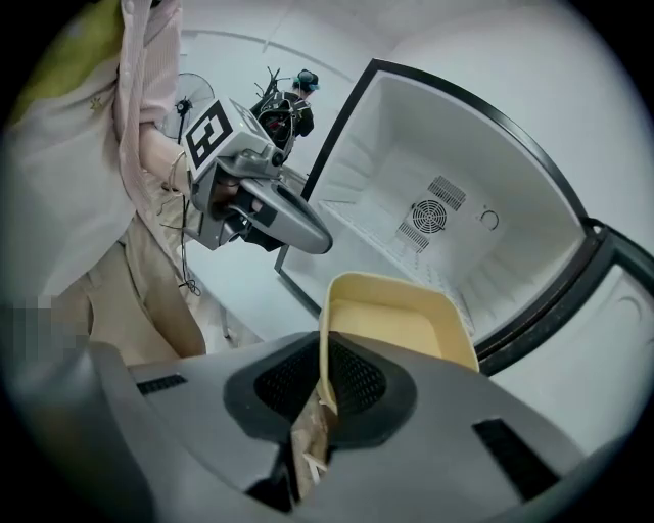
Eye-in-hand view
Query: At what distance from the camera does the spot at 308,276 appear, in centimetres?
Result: 37.2 centimetres.
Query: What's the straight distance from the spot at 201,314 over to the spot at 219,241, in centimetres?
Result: 106.5 centimetres.
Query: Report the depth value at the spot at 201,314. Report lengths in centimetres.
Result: 83.3 centimetres.
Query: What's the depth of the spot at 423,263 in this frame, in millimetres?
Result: 321 millimetres.
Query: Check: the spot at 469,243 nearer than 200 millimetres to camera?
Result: No.
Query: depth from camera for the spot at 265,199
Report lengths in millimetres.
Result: 127 millimetres.
